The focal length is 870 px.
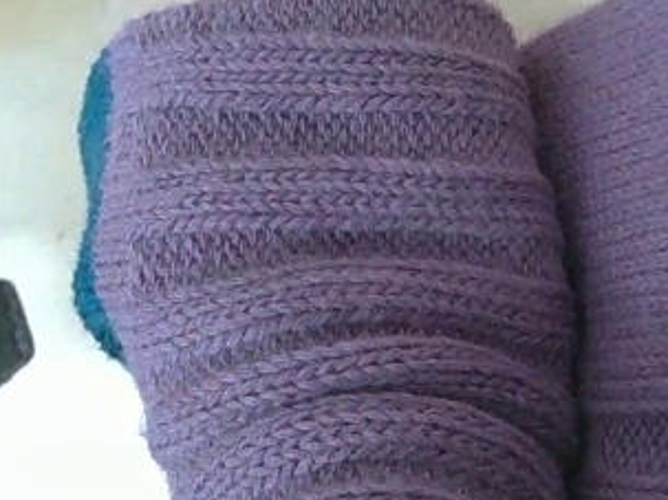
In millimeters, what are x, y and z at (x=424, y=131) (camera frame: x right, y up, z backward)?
(8, 10, -77)

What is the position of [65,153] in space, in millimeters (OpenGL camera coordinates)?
(-67, 24, -228)

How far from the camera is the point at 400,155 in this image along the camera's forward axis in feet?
0.25

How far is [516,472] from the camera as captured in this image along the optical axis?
7.2 centimetres

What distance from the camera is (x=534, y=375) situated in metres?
0.08

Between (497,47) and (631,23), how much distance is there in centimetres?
1.4

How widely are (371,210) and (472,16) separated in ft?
0.07

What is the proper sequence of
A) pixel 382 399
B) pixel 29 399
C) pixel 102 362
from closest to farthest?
pixel 382 399
pixel 102 362
pixel 29 399

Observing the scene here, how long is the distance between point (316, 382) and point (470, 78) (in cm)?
3.1

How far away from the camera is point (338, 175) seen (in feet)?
0.25

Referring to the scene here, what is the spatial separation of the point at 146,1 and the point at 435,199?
0.416ft

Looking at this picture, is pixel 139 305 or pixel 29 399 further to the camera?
pixel 29 399

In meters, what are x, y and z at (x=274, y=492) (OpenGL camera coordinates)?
(-0.005, -0.020, -0.069)

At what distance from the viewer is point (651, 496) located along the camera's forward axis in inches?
2.97

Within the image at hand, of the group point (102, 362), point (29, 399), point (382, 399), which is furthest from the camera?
point (29, 399)

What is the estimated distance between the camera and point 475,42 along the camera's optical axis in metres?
0.08

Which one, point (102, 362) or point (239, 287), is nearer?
point (239, 287)

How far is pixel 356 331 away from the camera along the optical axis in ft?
0.24

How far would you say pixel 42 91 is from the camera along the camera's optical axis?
0.787ft

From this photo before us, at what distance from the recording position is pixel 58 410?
0.789 ft

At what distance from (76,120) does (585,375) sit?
16.9 centimetres

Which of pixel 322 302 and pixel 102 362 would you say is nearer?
pixel 322 302
